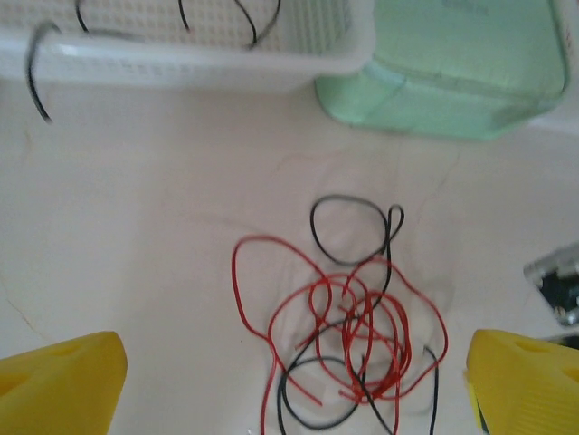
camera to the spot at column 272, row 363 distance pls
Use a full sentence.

The estimated depth of the spot at column 272, row 363 from the camera is 30.9 cm.

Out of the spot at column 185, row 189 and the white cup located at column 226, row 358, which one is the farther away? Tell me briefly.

I don't see a white cup.

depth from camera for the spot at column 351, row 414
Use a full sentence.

The spot at column 351, row 414 lies at roughly 32.1 cm from the camera.

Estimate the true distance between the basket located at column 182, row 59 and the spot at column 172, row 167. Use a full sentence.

The estimated distance from the spot at column 172, row 167 to the basket located at column 182, row 59 is 10.9 cm.

